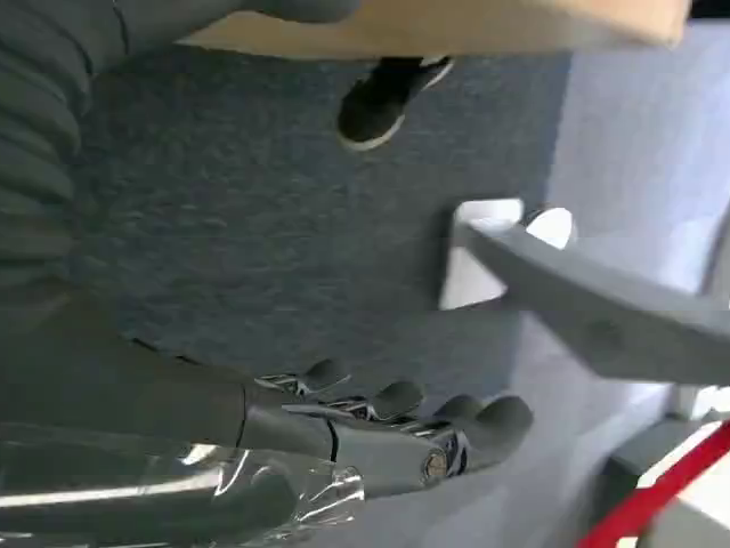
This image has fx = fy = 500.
I need to know which of the spot at <363, 307> and the spot at <574, 383> is farther from the camera. The spot at <574, 383>.
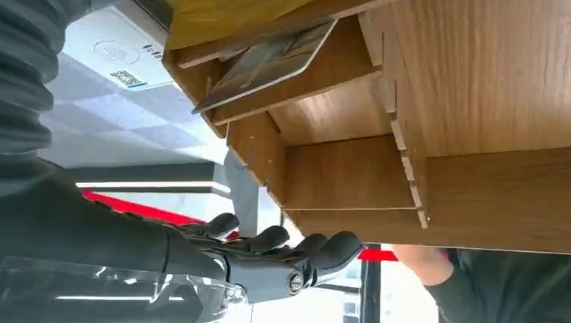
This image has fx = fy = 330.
I need to know which of the spot at <382, 166> and the spot at <198, 163> is farther from the camera. The spot at <198, 163>.
